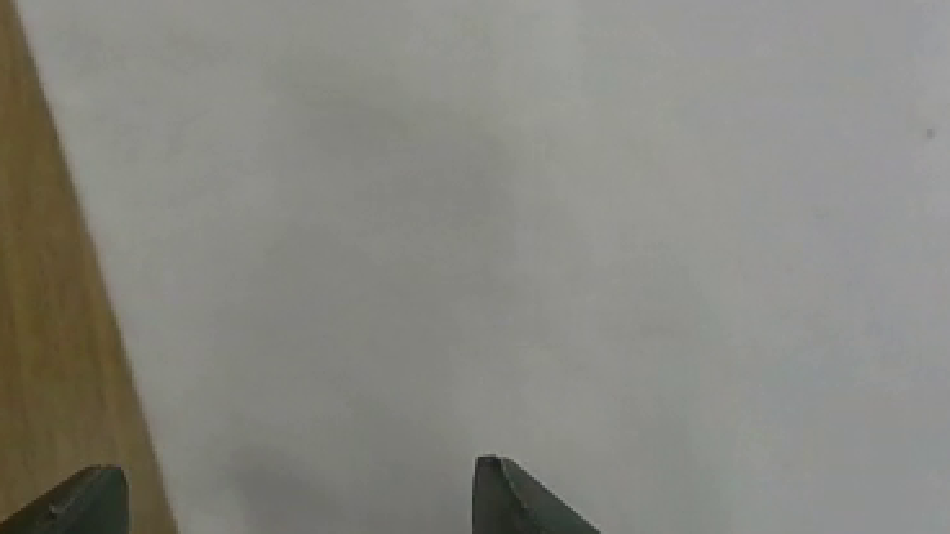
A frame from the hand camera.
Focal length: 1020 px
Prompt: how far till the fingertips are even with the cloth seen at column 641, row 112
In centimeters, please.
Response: 6.9

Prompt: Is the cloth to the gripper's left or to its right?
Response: right

